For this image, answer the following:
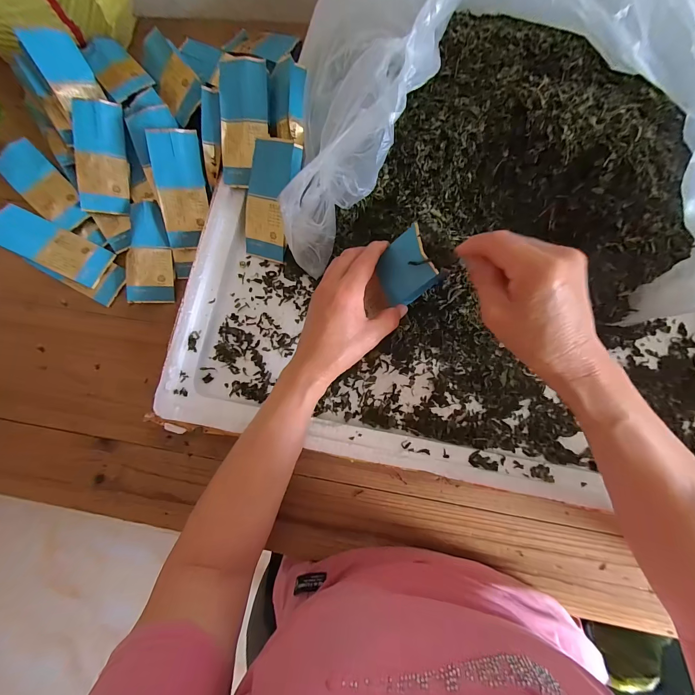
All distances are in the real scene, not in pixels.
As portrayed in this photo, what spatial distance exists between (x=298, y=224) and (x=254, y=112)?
15.4cm

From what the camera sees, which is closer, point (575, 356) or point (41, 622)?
point (575, 356)

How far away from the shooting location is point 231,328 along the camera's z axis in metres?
0.367

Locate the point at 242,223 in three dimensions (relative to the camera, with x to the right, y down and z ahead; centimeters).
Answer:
(-13.1, -15.4, 38.1)

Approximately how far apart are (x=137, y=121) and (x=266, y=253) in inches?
8.64

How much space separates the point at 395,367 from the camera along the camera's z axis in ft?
1.148

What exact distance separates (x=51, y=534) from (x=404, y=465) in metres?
1.418

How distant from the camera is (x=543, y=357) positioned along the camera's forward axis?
21.0cm

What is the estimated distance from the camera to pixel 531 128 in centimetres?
28.5

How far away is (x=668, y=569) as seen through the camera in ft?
0.700

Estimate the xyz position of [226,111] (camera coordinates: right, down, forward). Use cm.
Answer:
(-13.9, -27.1, 35.2)

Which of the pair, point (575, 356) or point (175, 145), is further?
point (175, 145)

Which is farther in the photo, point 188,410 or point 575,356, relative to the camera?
point 188,410

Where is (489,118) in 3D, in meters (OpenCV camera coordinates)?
(0.136, -0.219, 0.293)

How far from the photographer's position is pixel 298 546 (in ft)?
1.287

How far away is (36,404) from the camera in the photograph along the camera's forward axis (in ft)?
1.263

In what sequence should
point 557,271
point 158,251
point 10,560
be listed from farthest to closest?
point 10,560
point 158,251
point 557,271

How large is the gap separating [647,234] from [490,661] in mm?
378

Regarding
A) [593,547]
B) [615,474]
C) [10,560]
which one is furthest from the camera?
[10,560]

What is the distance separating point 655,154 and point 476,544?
0.421m

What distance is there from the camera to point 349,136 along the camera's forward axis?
0.859 ft

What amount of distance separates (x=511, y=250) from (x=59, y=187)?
1.804ft

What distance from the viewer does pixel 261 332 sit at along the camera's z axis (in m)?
0.366
